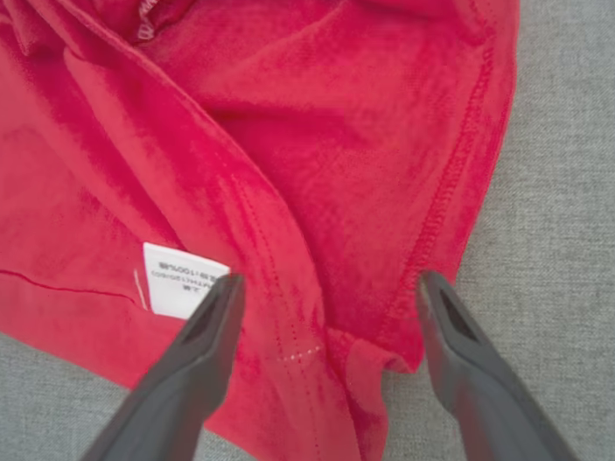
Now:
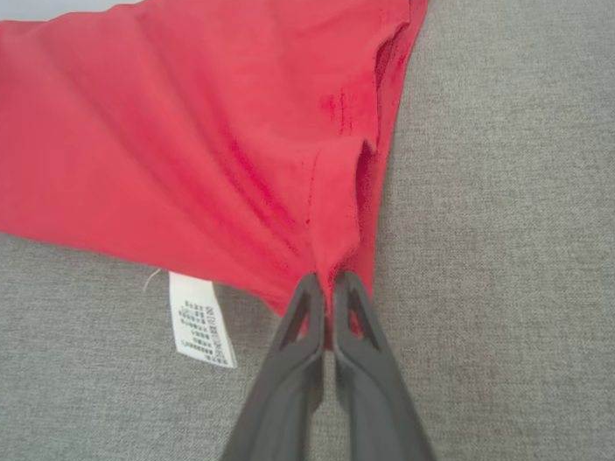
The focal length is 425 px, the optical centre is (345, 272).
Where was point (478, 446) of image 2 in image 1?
[604, 147]
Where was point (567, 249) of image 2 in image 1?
out of view
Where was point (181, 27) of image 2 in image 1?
out of view
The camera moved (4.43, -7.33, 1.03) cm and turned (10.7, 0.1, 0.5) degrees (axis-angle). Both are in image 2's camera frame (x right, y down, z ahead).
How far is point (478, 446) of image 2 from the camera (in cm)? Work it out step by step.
Match in image 1: (604, 147)
Lens distortion: small
With the camera's turn undone = (604, 147) rotated by (-10.7, -0.1, -0.5) degrees = (593, 228)
Parallax in y = 228 - 446 = -218 px
Pixels from centre = 228 - 272 = -44 px
Depth = (focal length * move down - pixels from centre * move ahead) / parallax = (425 * (-7.33) - (-44) * 1.03) / (-218) = (-3115.25 - (-45.32)) / (-218) = -3069.93 / (-218) = 14.1 cm
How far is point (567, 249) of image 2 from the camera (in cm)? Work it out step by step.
Match in image 1: out of view, so can't triangulate
Estimated depth ~ 16.2 cm
